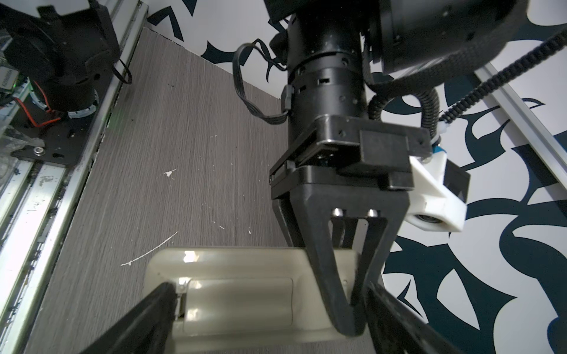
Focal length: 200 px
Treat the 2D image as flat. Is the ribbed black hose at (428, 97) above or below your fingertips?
above
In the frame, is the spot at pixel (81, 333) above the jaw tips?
no
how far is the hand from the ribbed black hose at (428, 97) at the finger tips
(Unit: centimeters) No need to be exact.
15 centimeters
